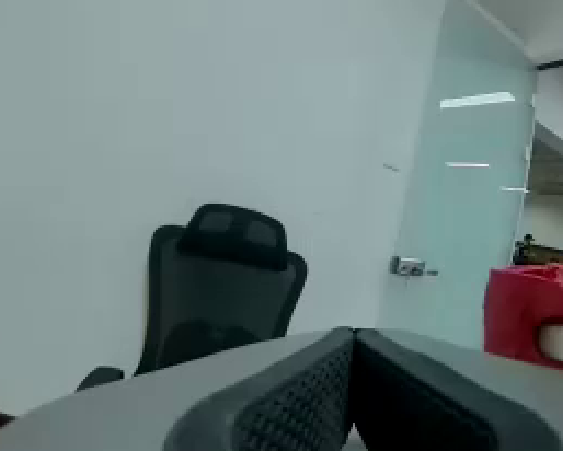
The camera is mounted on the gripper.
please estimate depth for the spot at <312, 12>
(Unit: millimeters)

roughly 1156mm

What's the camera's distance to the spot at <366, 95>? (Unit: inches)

roughly 50.6in

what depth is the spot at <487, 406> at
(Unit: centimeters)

roughly 5.8cm

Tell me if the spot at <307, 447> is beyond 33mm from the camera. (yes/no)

yes

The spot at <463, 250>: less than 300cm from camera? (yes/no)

yes

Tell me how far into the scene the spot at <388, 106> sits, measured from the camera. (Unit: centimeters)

roughly 132.4cm

